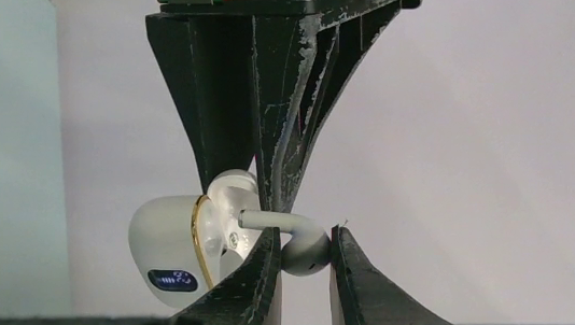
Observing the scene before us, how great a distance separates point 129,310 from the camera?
0.600 metres

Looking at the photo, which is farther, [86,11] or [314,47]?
[86,11]

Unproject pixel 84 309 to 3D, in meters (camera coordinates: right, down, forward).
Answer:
(-0.262, 0.191, 0.602)

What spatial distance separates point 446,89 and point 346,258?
0.603 metres

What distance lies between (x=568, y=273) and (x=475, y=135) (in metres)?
0.221

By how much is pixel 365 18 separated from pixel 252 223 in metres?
0.101

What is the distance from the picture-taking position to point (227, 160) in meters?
0.193

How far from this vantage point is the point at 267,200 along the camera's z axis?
0.574 ft

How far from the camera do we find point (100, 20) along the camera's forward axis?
70.1cm

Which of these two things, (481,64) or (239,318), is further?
(481,64)

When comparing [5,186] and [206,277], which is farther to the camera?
[5,186]

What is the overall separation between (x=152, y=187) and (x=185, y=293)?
0.489 m

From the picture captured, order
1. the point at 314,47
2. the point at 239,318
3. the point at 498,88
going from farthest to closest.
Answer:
the point at 498,88, the point at 314,47, the point at 239,318

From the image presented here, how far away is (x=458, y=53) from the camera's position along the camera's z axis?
2.194ft

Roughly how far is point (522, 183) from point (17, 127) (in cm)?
64.9

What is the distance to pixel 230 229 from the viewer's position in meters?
0.175

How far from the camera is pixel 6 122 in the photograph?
0.540 m

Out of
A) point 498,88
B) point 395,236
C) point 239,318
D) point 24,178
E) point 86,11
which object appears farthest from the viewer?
point 86,11

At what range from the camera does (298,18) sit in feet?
0.466

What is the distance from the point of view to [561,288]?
58.6cm

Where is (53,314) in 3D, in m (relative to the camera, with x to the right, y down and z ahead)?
(-0.279, 0.182, 0.556)

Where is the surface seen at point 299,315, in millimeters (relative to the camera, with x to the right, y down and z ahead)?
(17, 199, 592)

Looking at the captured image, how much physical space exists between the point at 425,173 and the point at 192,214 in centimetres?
52.2
